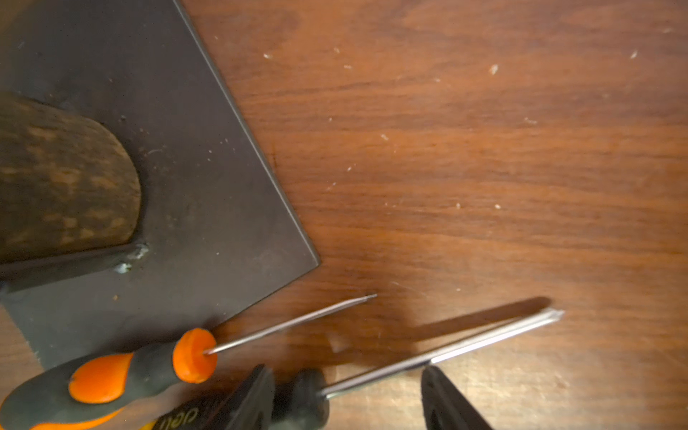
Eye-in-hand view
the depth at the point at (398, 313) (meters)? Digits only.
0.103
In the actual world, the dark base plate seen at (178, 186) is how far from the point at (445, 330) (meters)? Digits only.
0.126
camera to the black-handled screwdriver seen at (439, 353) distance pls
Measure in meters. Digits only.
0.102
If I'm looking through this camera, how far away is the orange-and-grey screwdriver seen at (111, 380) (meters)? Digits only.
0.092
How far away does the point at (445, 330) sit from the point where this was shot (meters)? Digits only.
0.103
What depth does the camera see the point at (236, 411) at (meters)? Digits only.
0.068
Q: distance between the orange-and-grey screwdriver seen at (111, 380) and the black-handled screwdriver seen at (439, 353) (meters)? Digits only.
0.130
